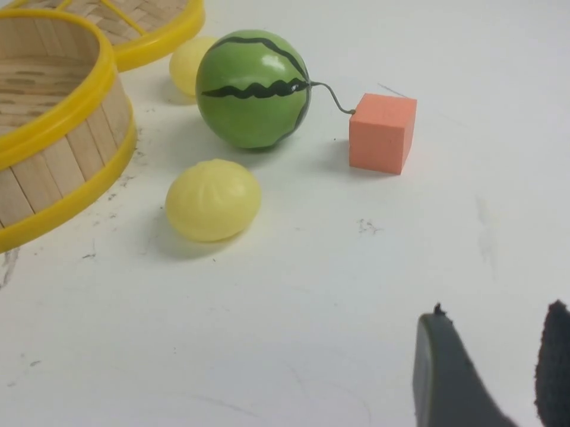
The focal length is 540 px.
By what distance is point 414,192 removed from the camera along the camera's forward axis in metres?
0.336

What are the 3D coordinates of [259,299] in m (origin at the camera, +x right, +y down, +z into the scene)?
(-0.013, 0.046, 0.284)

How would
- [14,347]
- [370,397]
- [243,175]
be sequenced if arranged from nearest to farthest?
[370,397] < [14,347] < [243,175]

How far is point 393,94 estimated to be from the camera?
0.422m

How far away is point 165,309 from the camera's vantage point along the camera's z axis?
0.929 ft

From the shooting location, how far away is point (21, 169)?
1.000ft

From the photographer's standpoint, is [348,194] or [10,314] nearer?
[10,314]

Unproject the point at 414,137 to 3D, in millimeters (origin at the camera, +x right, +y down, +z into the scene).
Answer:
(90, -53, 378)

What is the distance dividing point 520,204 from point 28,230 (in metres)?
0.295

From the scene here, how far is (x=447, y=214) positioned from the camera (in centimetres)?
32.0

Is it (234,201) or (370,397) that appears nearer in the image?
(370,397)

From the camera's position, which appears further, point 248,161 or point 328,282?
point 248,161

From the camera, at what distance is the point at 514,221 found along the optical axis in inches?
12.29

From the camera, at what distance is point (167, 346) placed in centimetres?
26.7

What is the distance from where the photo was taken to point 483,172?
0.345 m

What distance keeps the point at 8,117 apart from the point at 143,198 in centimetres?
12.4

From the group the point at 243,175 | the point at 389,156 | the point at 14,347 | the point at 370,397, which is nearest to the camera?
the point at 370,397

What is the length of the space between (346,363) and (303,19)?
378mm

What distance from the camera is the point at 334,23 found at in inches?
20.38

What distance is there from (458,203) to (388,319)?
0.097 meters

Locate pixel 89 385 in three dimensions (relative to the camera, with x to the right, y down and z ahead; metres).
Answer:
(-0.092, 0.082, 0.254)

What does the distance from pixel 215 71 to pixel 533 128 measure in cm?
22.0

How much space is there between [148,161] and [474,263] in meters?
0.228
